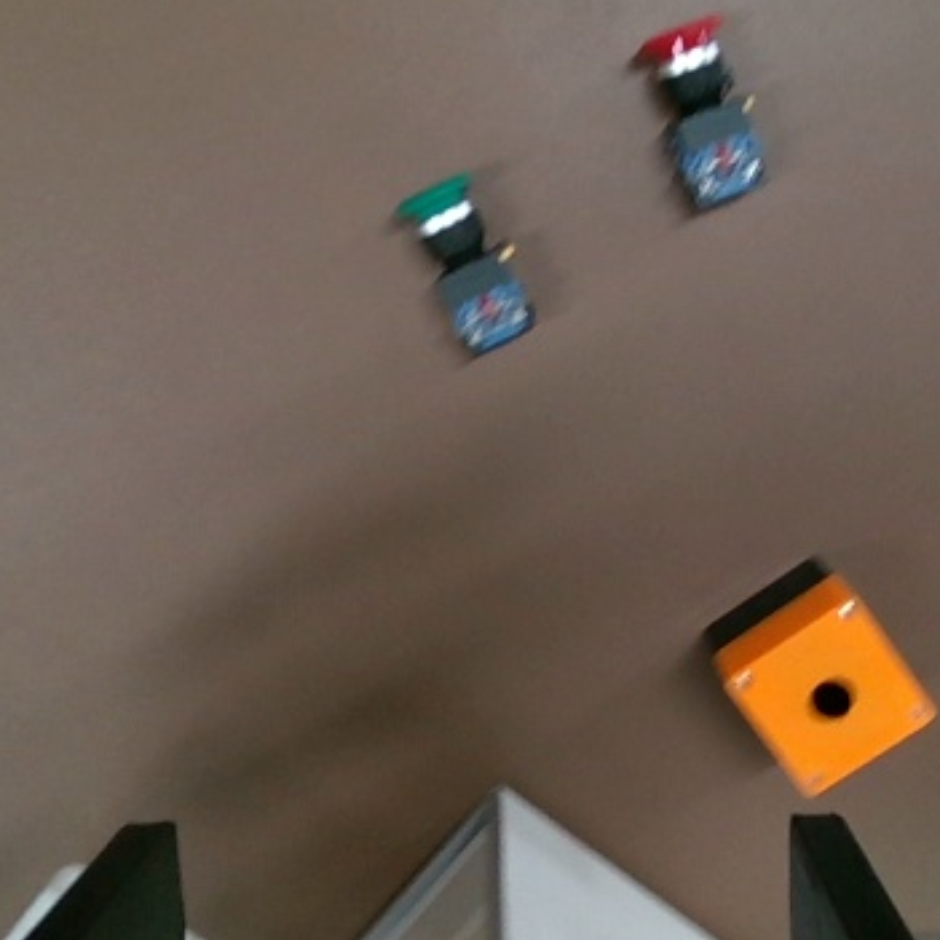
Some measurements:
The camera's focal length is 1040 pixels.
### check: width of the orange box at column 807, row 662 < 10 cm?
yes

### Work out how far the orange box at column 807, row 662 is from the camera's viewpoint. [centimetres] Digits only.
48.7

